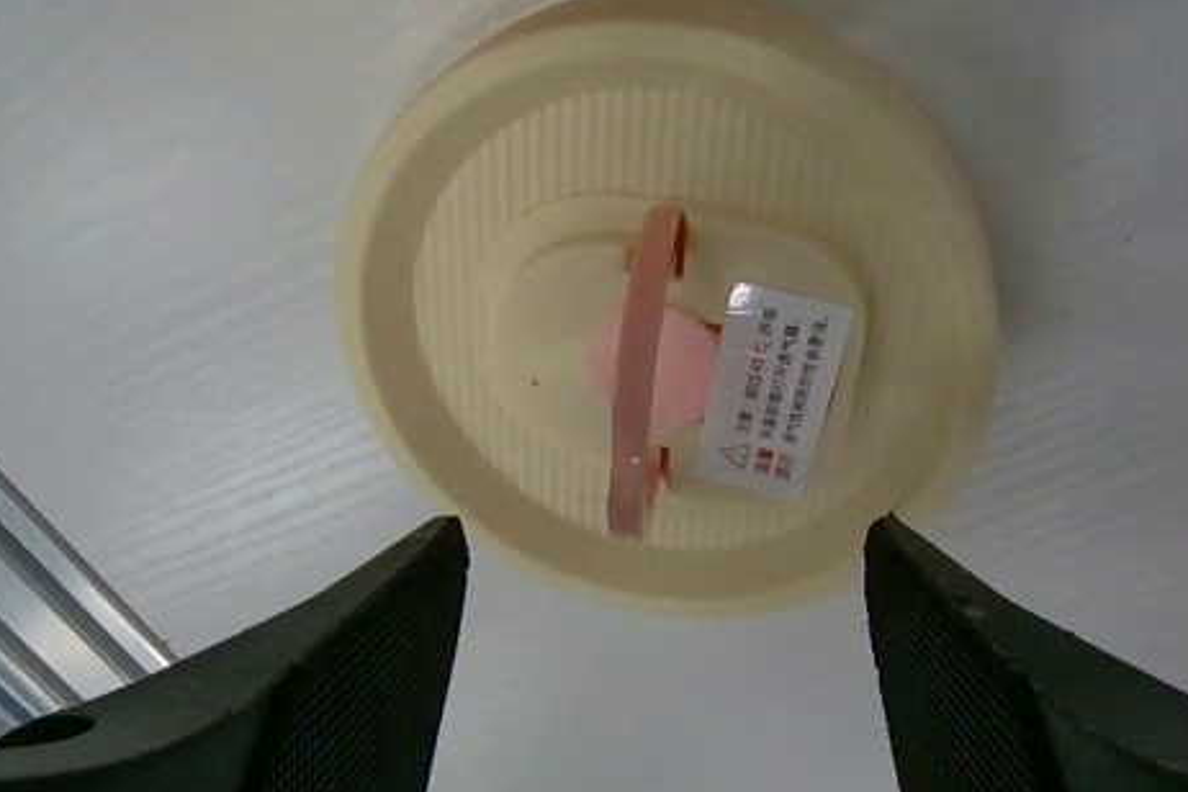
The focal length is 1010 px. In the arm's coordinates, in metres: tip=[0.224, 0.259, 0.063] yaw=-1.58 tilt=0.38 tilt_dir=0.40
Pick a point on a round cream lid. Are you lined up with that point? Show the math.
Round cream lid: at (698, 129)
Spot straight below the gripper: (689, 424)
Offset right in the image ≈ 0.001 m
Offset up in the image ≈ 0.050 m
Image right, in the arm's axes = (cos(yaw), sin(yaw)) = (cos(-1.58), sin(-1.58)) = (-0.009, -1.000)
Image up, in the arm's axes = (-sin(yaw), cos(yaw)) = (1.000, -0.009)
Move = offset right × image right + offset up × image up = 0.001 × (-0.009, -1.000) + 0.050 × (1.000, -0.009) = (0.050, -0.001) m
Target = tip + move = (0.224, 0.259) + (0.050, -0.001) = (0.274, 0.258) m
Distance to move = √(0.050² + (-0.001)²) = 0.050 m
Lined up (within 0.02 m)? 0.050 ≥ 0.02, so no
